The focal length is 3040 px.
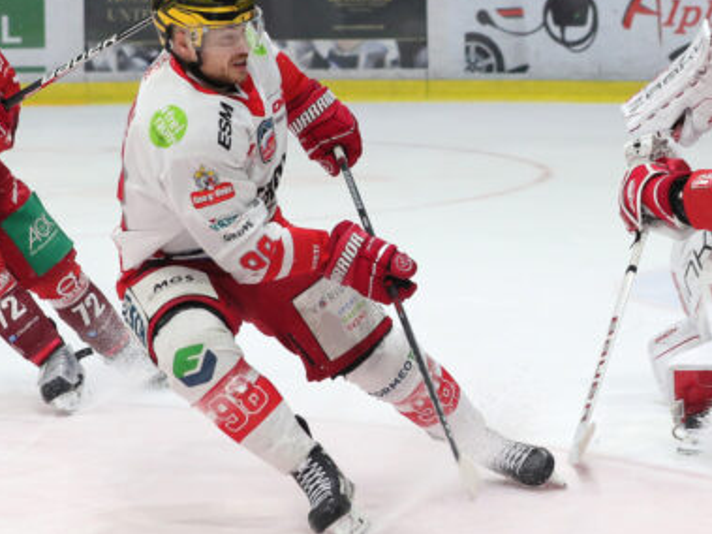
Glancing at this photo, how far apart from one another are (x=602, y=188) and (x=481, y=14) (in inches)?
292

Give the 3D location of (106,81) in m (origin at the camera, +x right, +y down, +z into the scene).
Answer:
(-1.71, -1.27, 20.81)

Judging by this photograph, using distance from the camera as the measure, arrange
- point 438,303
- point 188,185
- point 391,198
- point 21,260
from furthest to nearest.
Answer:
point 391,198 → point 438,303 → point 21,260 → point 188,185

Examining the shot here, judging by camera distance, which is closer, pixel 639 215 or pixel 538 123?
pixel 639 215

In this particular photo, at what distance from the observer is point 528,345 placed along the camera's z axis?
7696 mm

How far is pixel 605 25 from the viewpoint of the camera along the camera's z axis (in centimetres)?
1980

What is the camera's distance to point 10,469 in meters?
5.96

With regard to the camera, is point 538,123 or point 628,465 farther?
point 538,123

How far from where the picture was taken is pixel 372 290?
5071 millimetres

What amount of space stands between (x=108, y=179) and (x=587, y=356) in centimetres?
660

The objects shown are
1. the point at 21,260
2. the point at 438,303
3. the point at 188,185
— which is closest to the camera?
the point at 188,185

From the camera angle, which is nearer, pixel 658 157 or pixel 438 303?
pixel 658 157

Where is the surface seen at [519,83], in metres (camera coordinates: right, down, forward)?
(1.09, -1.22, 20.24)

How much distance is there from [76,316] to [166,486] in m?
1.67

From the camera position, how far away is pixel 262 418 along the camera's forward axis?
16.6 ft

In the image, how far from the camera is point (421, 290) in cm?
902

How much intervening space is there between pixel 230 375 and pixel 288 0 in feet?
50.9

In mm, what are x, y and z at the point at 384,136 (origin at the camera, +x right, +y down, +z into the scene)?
(156, -721, 16789)

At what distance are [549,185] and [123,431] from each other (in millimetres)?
6967

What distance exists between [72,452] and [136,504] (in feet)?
2.29

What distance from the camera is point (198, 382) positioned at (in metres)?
5.02

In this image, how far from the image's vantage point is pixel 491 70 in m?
20.3

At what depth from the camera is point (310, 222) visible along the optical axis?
1132cm
